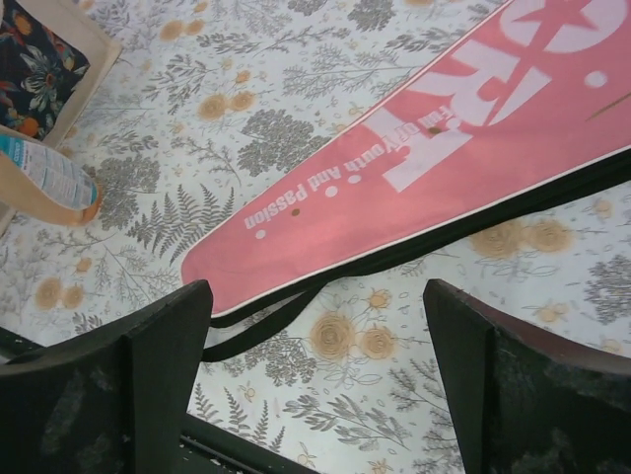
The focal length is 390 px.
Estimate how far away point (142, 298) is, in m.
0.42
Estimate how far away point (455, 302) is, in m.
0.12
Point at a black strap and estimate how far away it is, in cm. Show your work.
Location: (277, 320)
Edges: (205, 361), (309, 302)
Apparent span = sqrt((309 - 205)^2 + (361 - 302)^2) = 120 px
Actual span: about 11.5 cm
Depth = focal length * actual span / apparent span = 390 * 11.5 / 120 = 37.4 cm
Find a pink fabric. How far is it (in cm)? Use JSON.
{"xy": [500, 118], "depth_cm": 34.1}
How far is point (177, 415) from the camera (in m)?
0.12
